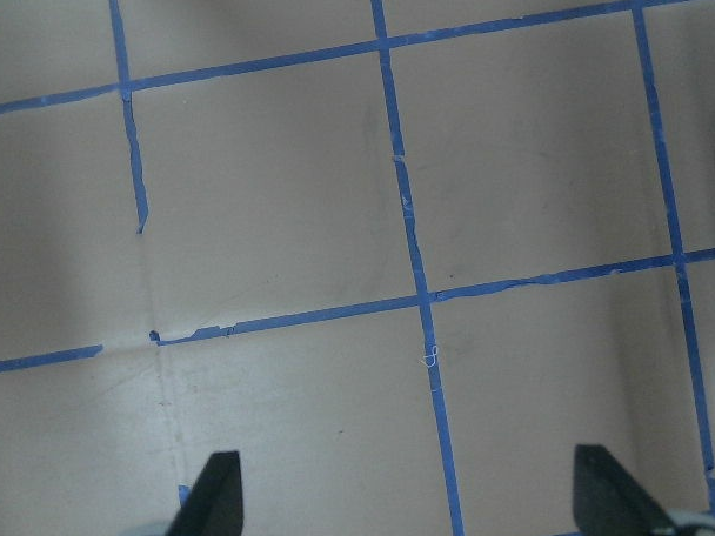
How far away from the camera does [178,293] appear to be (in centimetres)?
51.0

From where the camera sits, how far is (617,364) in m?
0.50

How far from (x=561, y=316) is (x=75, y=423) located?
0.46 meters

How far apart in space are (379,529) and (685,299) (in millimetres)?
352

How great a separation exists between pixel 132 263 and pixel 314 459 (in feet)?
0.81

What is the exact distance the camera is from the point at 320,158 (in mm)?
506

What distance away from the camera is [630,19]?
0.50 metres

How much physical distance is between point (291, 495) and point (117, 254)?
0.28 metres

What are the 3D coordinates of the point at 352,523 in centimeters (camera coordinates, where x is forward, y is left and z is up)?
(50.6, 0.5, -23.6)

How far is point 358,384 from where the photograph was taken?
506mm

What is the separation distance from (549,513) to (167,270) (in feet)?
1.37

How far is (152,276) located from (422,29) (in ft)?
1.11

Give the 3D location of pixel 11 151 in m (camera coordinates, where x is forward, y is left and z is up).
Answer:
(0.513, 0.325, 0.110)

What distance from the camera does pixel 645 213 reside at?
498mm

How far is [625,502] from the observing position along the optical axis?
115 mm

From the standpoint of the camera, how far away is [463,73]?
50.2cm

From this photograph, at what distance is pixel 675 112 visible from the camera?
49.7cm

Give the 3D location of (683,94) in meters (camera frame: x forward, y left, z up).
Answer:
(0.497, -0.300, 0.160)
